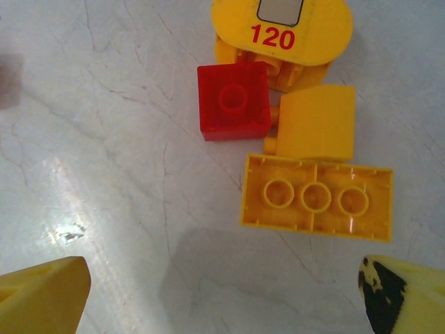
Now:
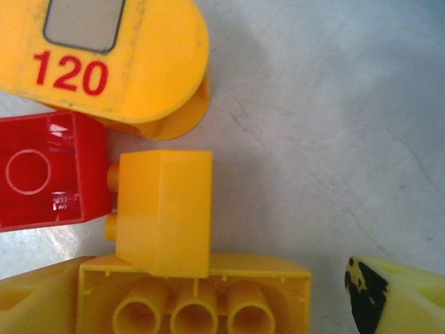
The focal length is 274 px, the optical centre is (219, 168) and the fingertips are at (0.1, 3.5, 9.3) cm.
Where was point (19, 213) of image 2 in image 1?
[223, 122]
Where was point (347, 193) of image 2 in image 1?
[423, 134]
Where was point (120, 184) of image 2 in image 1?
[281, 114]
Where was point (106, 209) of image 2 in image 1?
[266, 132]
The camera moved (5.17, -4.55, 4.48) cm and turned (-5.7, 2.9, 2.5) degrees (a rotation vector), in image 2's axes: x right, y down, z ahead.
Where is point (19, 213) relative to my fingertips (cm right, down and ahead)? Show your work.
Same point in image 1: (223, 122)
Lens distortion: small
With the camera's turn undone = (223, 122) rotated by (5.7, -2.9, -2.5) degrees = (206, 94)
Disparity in x = 206 − 19 = 187 px
Pixels from centre = 206 − 219 = -13 px
Depth = (focal length × move right − pixels from centre × move ahead) ÷ disparity = (274 × 5.17 − (-13) × 4.48) ÷ 187 = (1416.58 − (-58.24)) ÷ 187 = 1474.82 ÷ 187 = 7.9 cm
Right of the camera = (x − centre x) × depth ÷ focal length = (19 − 219) × 7.9 ÷ 274 = -5.8 cm
Down from the camera = (y − centre y) × depth ÷ focal length = (213 − 168) × 7.9 ÷ 274 = 1.3 cm
Offset = (right, down, depth) − fingertips = (-5.8, 1.3, 7.9) − (0.1, 3.5, 9.3) = (-5.9, -2.2, -1.4) cm
Between the fingers? no
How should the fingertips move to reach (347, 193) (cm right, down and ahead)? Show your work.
Same point in image 1: (423, 134)
Lens distortion: small
With the camera's turn undone = (423, 134) rotated by (5.7, -2.9, -2.5) degrees = (404, 99)
Disparity in y = 99 − 193 = -94 px
Pixels from centre = 99 − 168 = -69 px
Depth = (focal length × move down − pixels from centre × move ahead) ÷ disparity = (274 × (-4.55) − (-69) × 4.48) ÷ (-94) = (-1246.7 − (-309.12)) ÷ (-94) = -937.58 ÷ (-94) = 10.0 cm
Right of the camera = (x − centre x) × depth ÷ focal length = (347 − 219) × 10.0 ÷ 274 = 4.7 cm
Down from the camera = (y − centre y) × depth ÷ focal length = (193 − 168) × 10.0 ÷ 274 = 0.9 cm
Offset = (right, down, depth) − fingertips = (4.7, 0.9, 10.0) − (0.1, 3.5, 9.3) = (4.6, -2.6, 0.7) cm
Between the fingers? no
